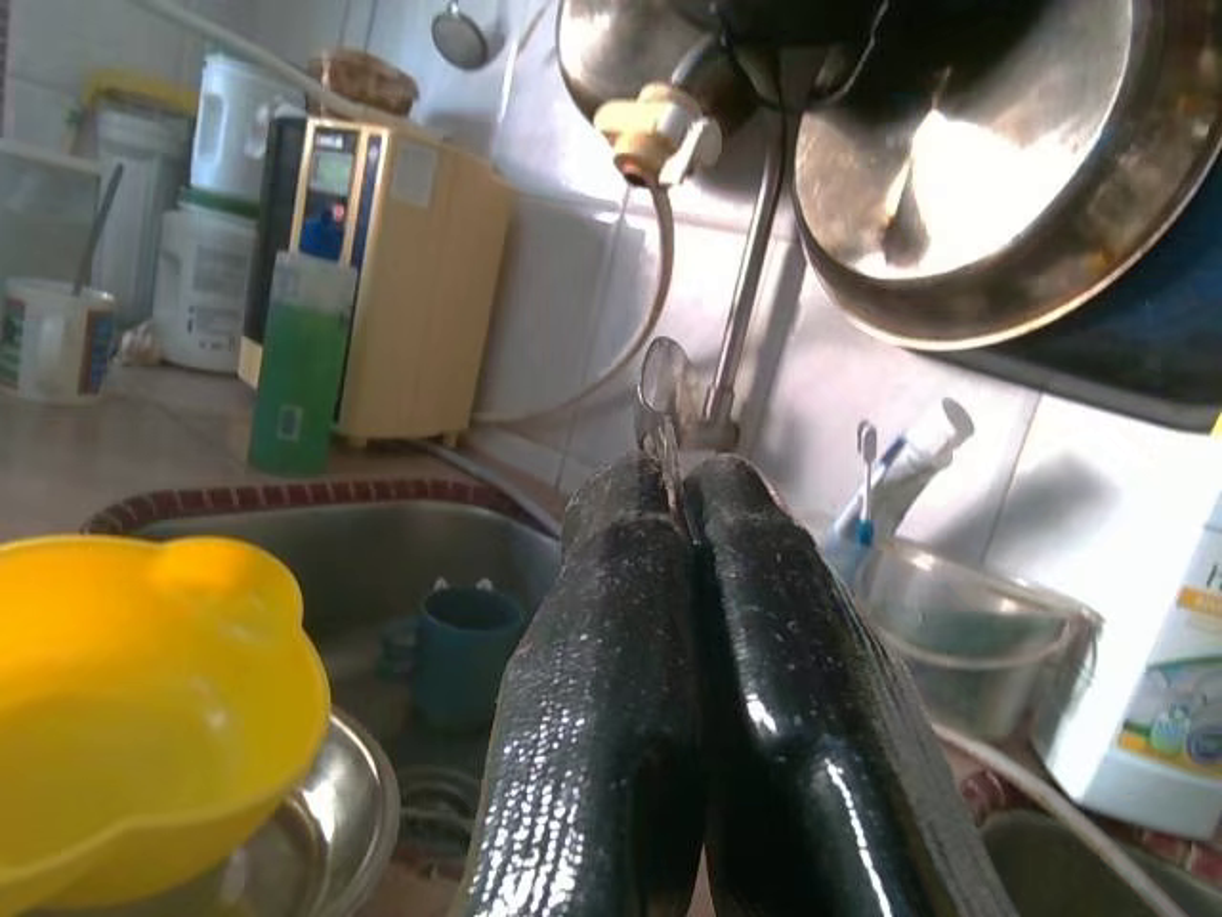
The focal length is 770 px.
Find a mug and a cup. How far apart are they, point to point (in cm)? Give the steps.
Mug: at (451, 650), depth ≈ 58.7 cm
Cup: at (58, 335), depth ≈ 63.4 cm
Gap across the image ≈ 41.9 cm
Depth gap = 63.4 - 58.7 = 4.7 cm
Distance = √(gap across the image² + depth gap²) = √(41.9² + 4.7²) = 42.2 cm
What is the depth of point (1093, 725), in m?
0.411
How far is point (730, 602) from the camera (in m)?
0.067
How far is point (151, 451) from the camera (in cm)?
59.9
